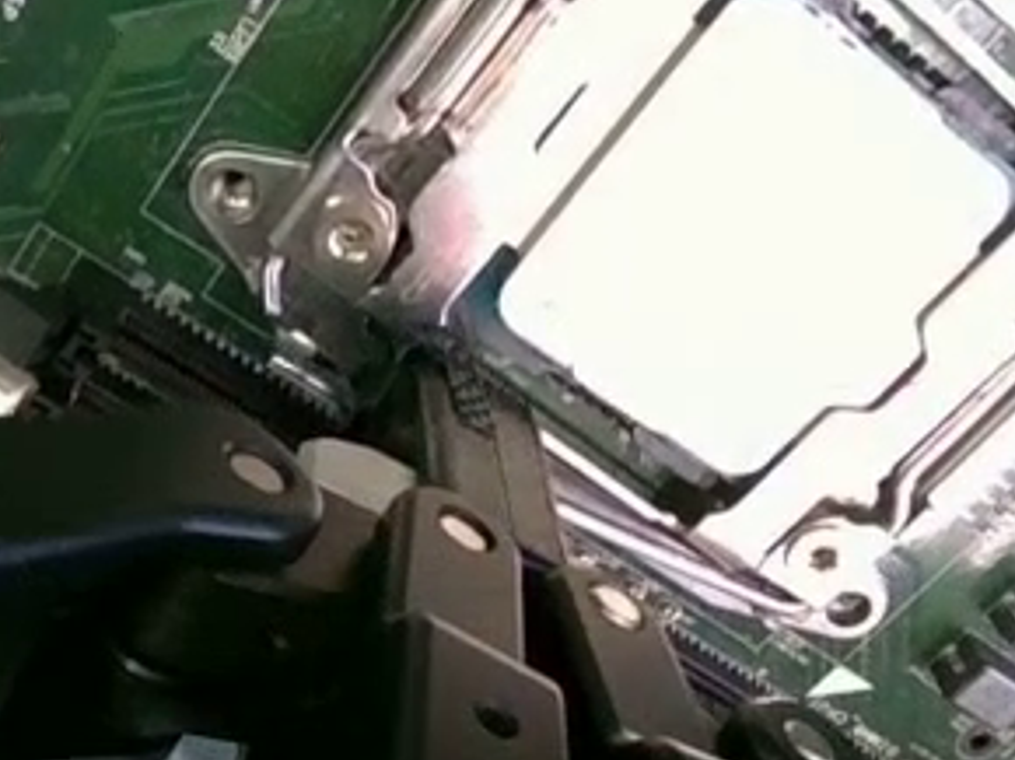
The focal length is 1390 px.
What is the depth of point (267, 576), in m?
0.112
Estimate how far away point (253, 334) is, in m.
0.161
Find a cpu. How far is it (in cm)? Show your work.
Position in the image: (778, 218)
Opposite edges: (634, 414), (898, 78)
Apparent span = √((898 − 634)² + (414 − 78)²) = 427 px
True span ≈ 4.4 cm
Distance from the camera = focal length × true span / apparent span = 1390 × 4.4 / 427 = 14.3 cm
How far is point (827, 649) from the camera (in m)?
0.184
